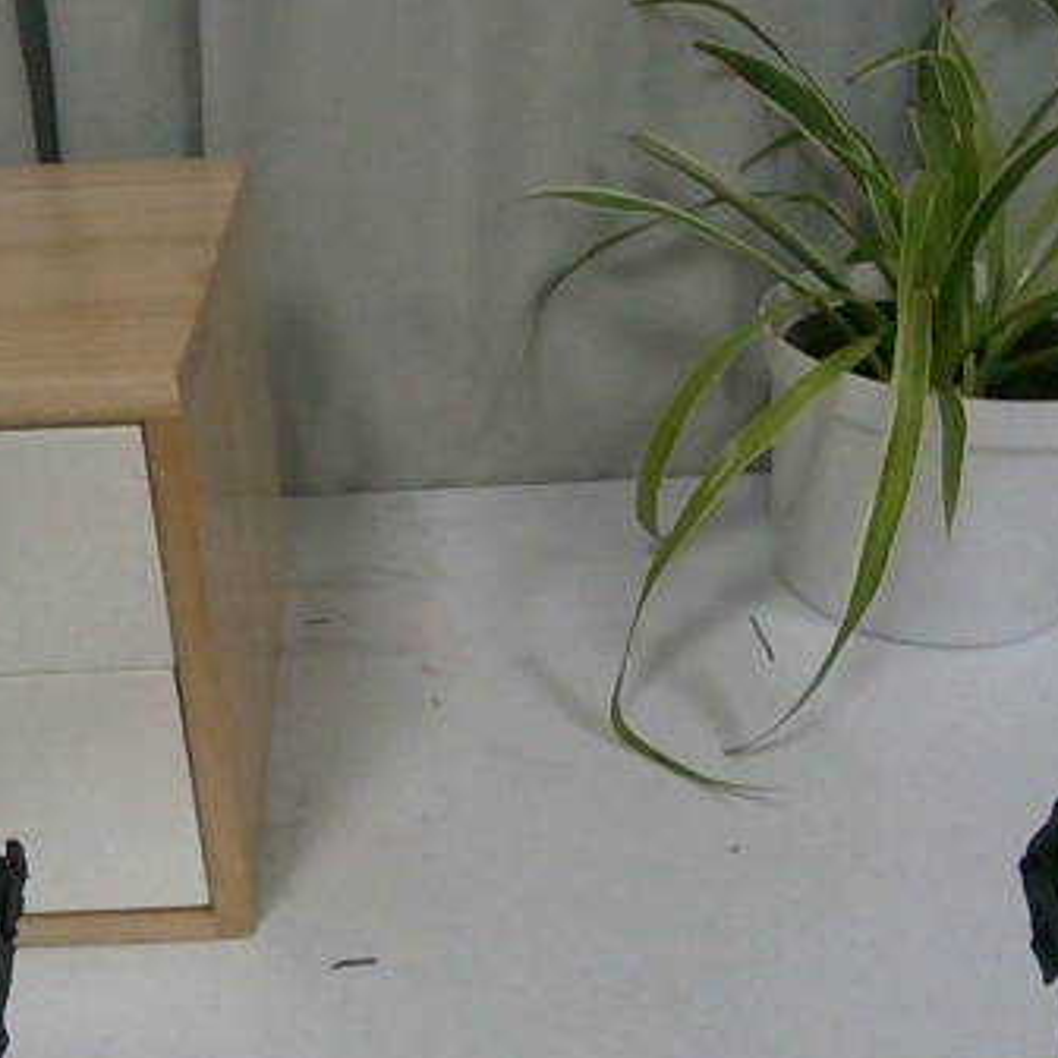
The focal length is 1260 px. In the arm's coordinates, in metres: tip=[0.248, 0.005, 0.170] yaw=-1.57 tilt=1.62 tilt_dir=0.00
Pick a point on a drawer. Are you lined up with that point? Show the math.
Drawer: at (58, 502)
Where the gripper would land, going straight down: below the image
Error right in the image: about -0.098 m
Error up in the image: about 0.235 m
Image right, in the arm's axes = (cos(yaw), sin(yaw)) = (cos(-1.57), sin(-1.57)) = (0.001, -1.000)
Image up, in the arm's axes = (-sin(yaw), cos(yaw)) = (1.000, 0.001)
Move = error right * image right + error up * image up = -0.098 * (0.001, -1.000) + 0.235 * (1.000, 0.001) = (0.235, 0.098) m
New position = tip + move = (0.248, 0.005) + (0.235, 0.098) = (0.483, 0.103) m
Length of the move = sqrt(0.235^2 + 0.098^2) = 0.255 m
Lined up (within 0.02 m)? 0.255 >= 0.02, so no
